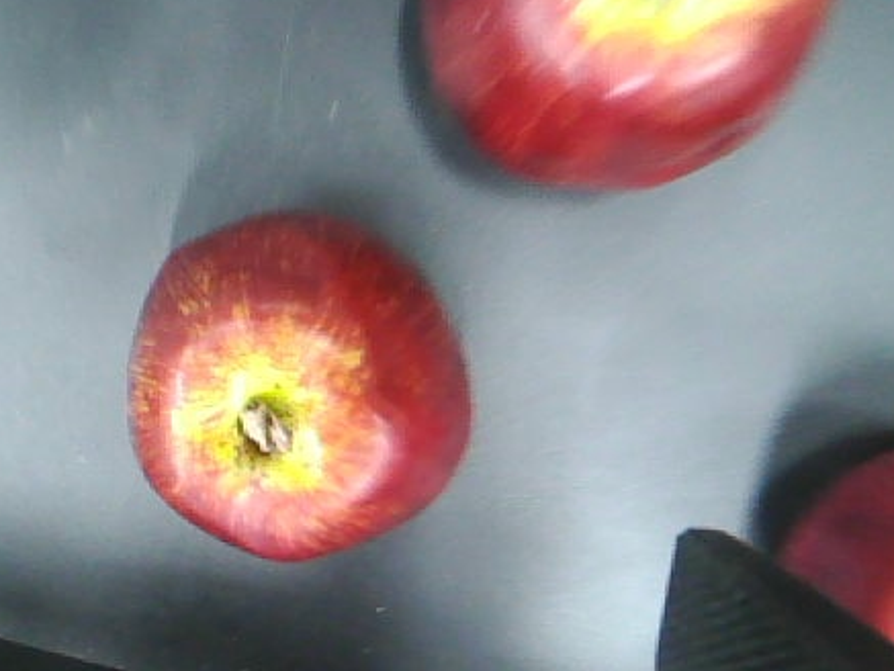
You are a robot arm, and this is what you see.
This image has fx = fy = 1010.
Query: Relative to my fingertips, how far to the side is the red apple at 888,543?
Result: Close to 117 mm right.
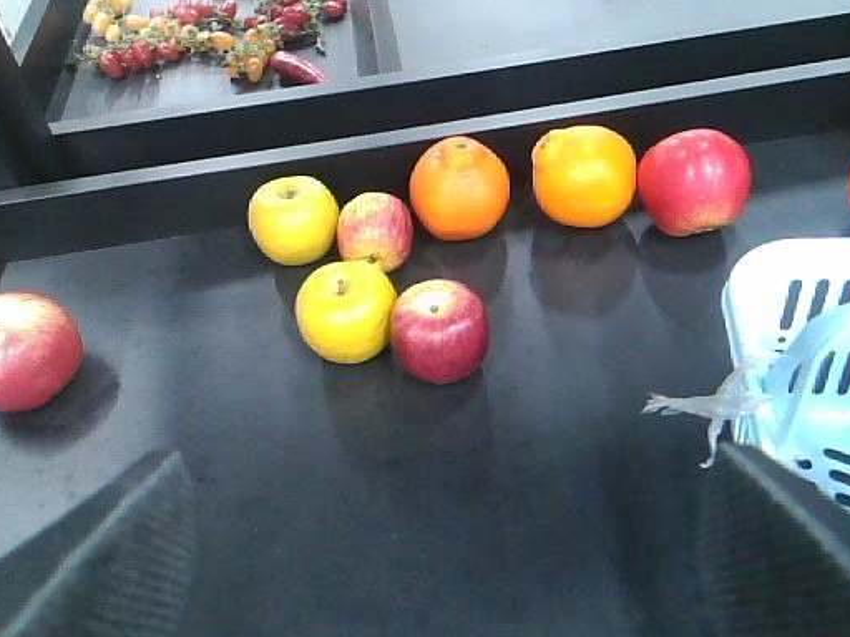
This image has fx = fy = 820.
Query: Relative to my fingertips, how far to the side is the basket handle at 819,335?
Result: Close to 173 mm right.
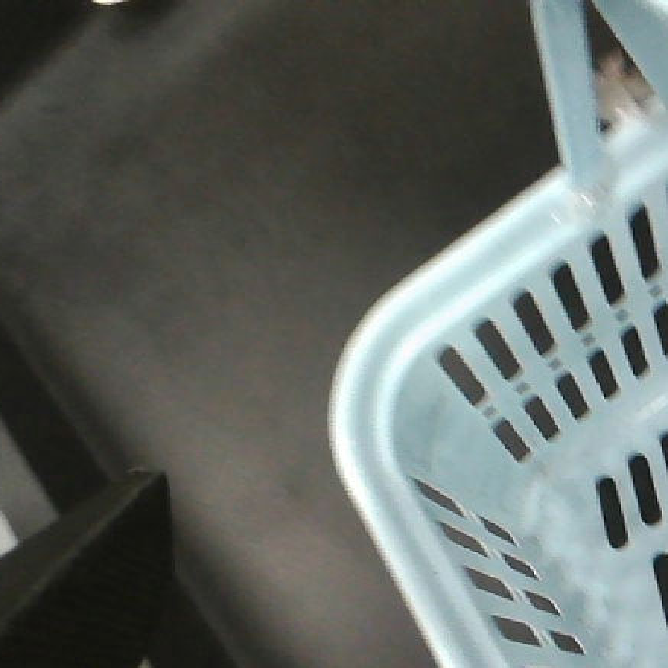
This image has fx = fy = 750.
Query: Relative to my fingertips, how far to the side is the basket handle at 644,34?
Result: Close to 51 mm right.
